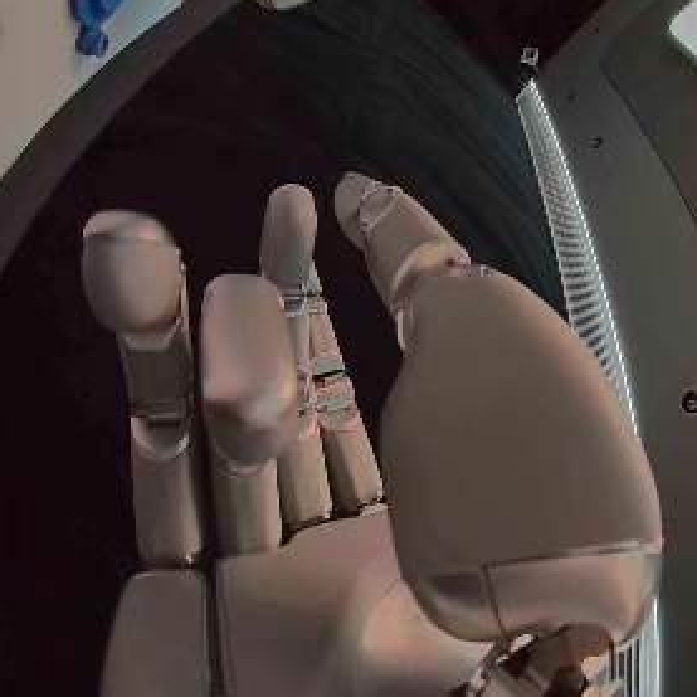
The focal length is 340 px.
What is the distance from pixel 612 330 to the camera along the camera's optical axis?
1.39 meters

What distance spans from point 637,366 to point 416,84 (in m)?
1.56

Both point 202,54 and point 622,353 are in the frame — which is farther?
point 622,353

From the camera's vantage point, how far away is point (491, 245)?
142.0cm

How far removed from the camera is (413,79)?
1445 millimetres

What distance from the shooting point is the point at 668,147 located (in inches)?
45.14

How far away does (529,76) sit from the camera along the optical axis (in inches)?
92.10

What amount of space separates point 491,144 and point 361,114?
107.7 centimetres

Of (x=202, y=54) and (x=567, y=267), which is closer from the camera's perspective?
(x=202, y=54)

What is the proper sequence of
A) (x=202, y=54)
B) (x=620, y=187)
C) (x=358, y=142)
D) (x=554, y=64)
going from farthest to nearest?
(x=554, y=64), (x=620, y=187), (x=358, y=142), (x=202, y=54)

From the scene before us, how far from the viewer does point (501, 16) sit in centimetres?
200.7

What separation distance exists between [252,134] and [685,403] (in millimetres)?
1838

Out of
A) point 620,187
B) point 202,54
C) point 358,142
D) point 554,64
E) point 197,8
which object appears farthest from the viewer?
point 554,64

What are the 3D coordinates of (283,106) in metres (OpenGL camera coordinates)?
(-0.220, 0.602, -0.948)

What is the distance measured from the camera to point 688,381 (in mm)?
973

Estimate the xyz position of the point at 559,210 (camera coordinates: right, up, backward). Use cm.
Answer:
(141.1, 73.6, -189.6)

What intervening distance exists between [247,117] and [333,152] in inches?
11.45

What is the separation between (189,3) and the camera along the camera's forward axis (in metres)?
0.30

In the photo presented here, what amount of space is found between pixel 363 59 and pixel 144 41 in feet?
4.19

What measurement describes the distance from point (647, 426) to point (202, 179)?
1.85 metres

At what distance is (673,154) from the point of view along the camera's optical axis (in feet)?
3.67

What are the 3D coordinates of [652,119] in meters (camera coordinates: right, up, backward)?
(1.730, 1.041, -1.238)
